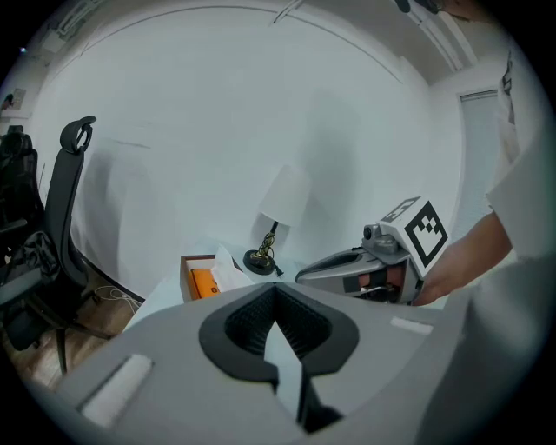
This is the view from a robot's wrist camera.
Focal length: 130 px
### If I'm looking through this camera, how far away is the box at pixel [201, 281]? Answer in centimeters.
22.5 cm

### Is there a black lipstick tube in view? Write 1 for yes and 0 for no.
0

